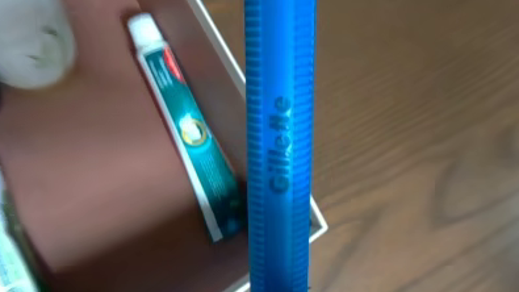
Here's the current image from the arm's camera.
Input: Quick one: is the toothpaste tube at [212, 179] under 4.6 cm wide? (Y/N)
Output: Y
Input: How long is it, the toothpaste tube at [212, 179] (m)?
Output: 0.146 m
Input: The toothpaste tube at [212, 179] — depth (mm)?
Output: 268 mm
